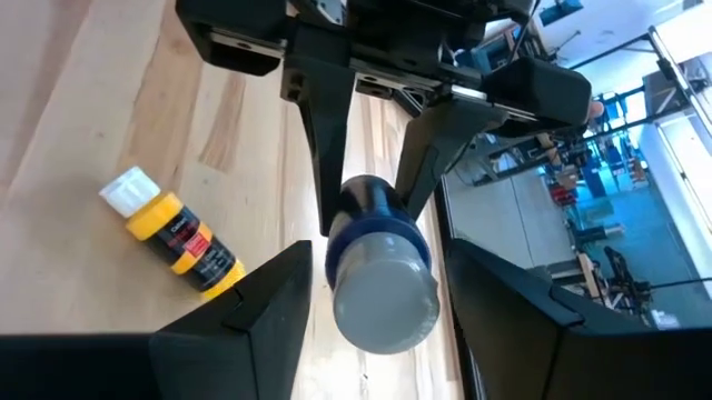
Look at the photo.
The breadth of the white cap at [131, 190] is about 2.6 centimeters.
